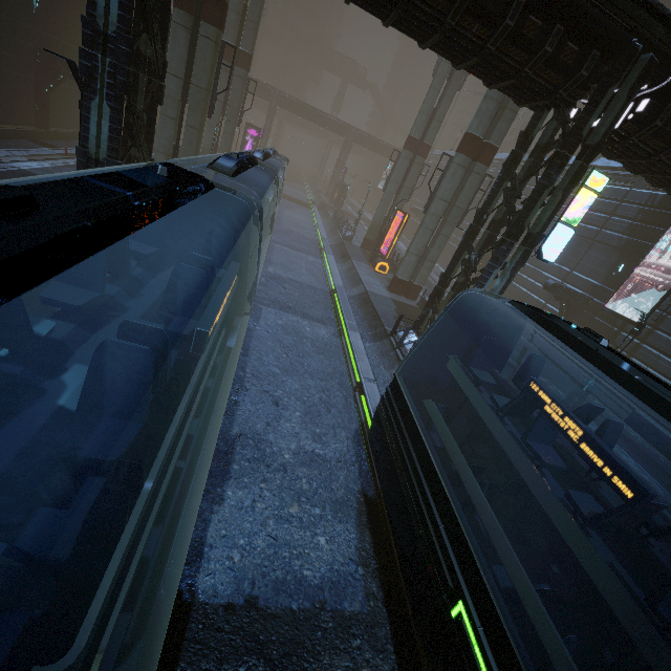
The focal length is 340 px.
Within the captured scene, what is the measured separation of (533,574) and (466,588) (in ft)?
6.40

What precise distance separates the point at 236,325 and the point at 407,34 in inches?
418

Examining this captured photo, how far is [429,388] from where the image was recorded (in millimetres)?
8883

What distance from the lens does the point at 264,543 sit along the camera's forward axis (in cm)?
702

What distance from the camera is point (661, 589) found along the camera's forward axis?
324 centimetres

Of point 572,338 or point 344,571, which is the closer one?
point 572,338

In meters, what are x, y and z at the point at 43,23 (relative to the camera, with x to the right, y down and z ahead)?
(-19.77, -21.12, 22.72)

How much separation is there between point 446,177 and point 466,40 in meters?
11.0

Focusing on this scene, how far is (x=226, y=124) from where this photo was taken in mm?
26312

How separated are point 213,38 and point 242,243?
15316mm

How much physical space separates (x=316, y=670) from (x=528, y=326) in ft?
90.8

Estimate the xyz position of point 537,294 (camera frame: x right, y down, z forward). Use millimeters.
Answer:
(16327, -3350, 27141)

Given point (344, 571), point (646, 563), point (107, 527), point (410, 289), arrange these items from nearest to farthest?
1. point (107, 527)
2. point (646, 563)
3. point (344, 571)
4. point (410, 289)

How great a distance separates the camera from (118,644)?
3.28 meters

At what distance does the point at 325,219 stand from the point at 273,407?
37.5 metres

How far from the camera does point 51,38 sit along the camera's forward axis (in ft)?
77.1

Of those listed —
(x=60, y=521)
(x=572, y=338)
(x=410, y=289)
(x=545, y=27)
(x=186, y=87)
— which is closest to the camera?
(x=60, y=521)

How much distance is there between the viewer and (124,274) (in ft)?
16.2

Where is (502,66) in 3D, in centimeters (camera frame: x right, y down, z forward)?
(489, -787, 982)

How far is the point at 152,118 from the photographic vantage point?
1138 centimetres

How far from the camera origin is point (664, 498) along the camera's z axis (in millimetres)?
13031

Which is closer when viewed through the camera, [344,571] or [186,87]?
[344,571]

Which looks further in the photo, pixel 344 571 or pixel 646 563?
pixel 344 571
